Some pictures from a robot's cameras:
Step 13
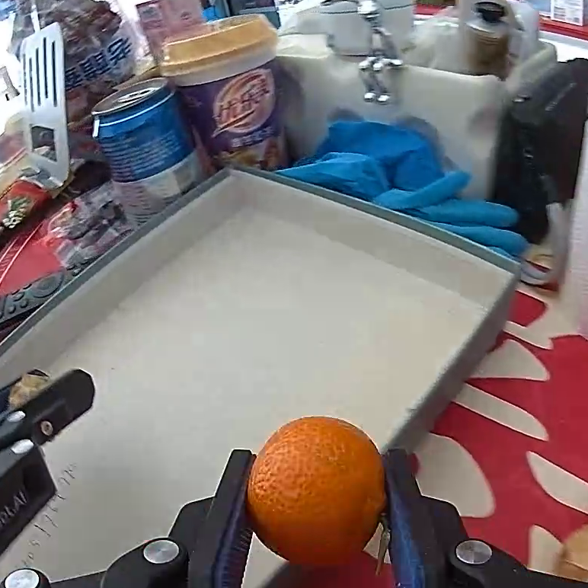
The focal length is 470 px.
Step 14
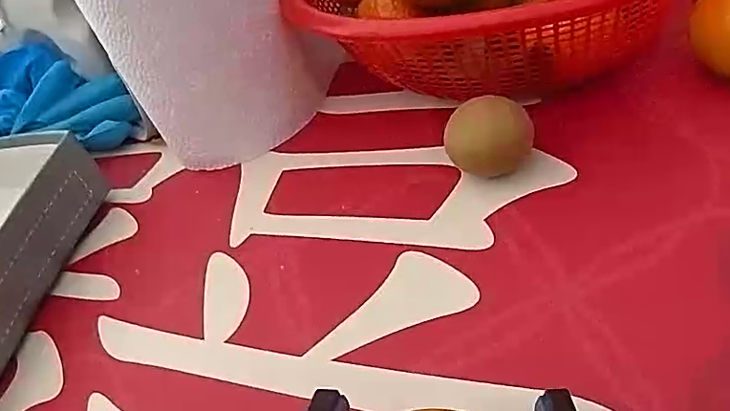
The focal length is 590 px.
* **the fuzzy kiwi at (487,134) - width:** 0.027 metres.
